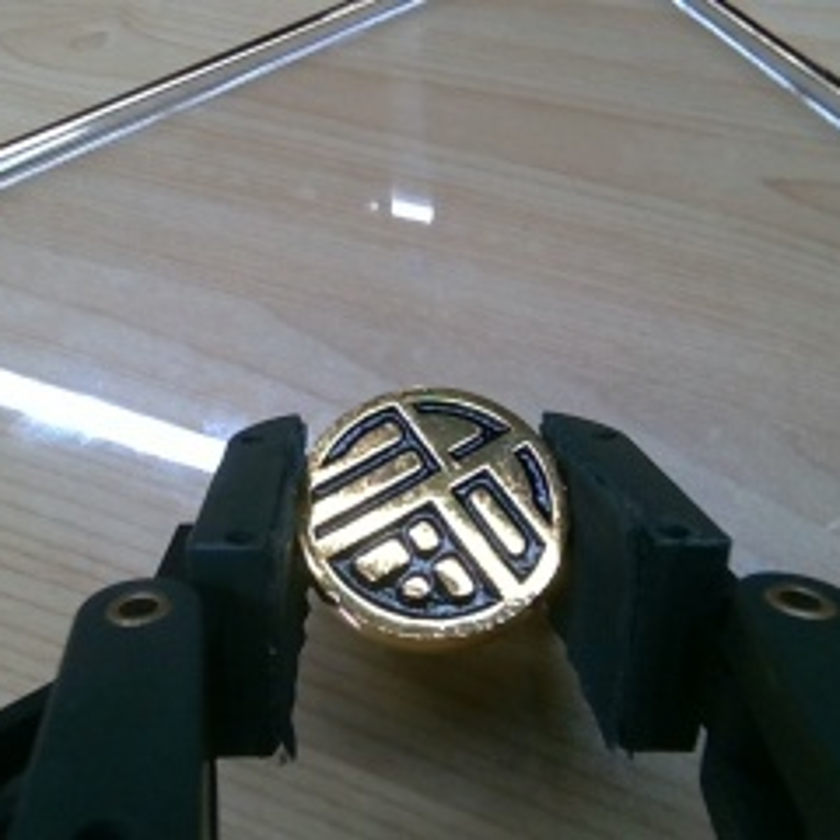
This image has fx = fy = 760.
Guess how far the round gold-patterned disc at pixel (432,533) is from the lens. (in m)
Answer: About 0.080 m from the camera.
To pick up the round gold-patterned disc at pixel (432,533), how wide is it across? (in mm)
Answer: About 27 mm, judging by the image.
